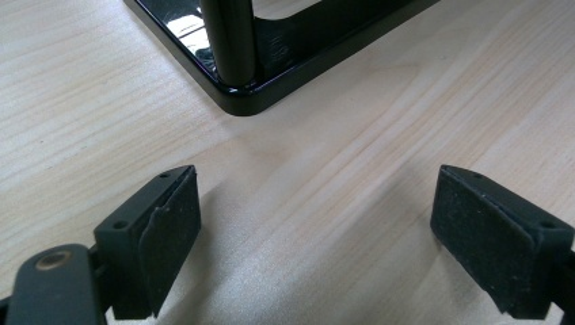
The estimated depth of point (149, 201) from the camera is 2.7 inches.
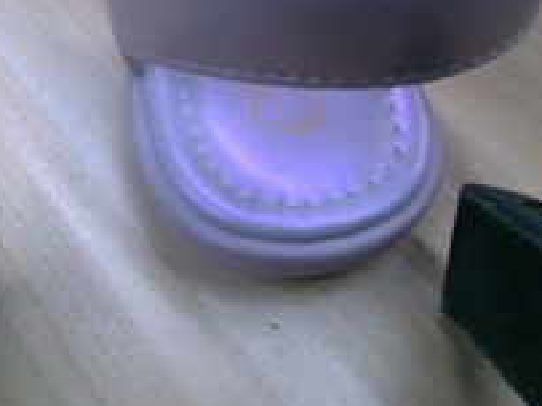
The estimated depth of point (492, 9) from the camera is 2.7 inches.
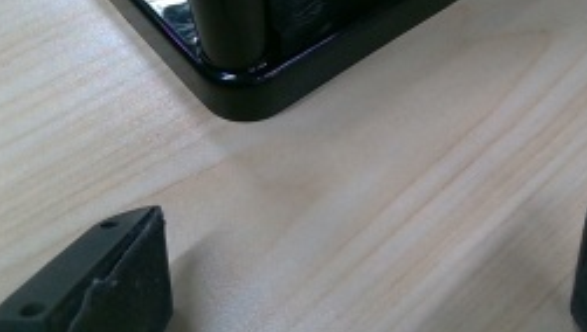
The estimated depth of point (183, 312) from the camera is 4.0 inches.
